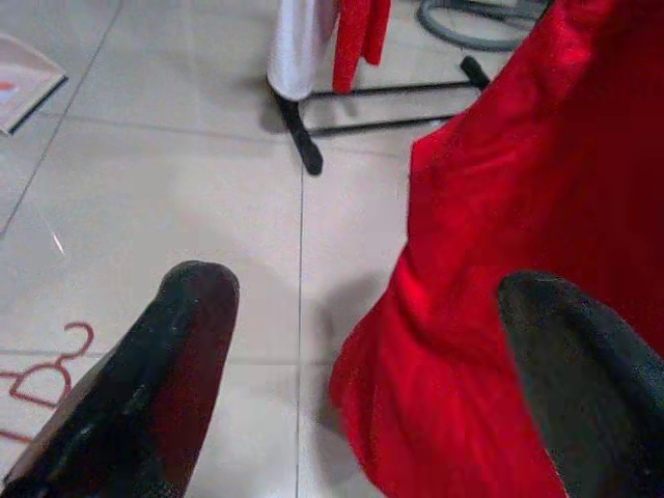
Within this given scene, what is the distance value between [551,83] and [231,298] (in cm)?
22.7

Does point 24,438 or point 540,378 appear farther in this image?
point 24,438

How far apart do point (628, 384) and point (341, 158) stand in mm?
945

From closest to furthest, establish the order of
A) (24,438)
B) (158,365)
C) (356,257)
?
(158,365) < (24,438) < (356,257)

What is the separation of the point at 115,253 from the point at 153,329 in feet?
2.588

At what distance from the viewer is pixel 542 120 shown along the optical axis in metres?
0.246

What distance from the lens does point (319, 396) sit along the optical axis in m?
0.695

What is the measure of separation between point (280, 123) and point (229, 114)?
0.393ft

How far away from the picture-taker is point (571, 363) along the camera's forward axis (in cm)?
7.4

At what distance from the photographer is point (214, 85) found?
3.375 ft

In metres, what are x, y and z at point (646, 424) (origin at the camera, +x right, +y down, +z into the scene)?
(0.044, 0.024, 0.059)

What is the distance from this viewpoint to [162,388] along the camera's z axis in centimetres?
6.1

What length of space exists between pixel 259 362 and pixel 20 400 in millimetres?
353

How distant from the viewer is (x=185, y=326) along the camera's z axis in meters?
0.071

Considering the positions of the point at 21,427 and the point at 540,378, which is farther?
the point at 21,427

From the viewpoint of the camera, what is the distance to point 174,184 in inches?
33.85

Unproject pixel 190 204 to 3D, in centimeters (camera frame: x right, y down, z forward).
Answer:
(-28.7, -9.4, 84.2)

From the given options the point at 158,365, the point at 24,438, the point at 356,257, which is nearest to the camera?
the point at 158,365

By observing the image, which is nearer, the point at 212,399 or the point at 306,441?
the point at 212,399

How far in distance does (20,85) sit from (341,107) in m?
0.723

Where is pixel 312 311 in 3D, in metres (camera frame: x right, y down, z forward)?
(-0.038, 0.110, 0.774)

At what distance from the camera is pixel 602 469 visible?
0.214 ft

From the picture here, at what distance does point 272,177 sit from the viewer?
912mm
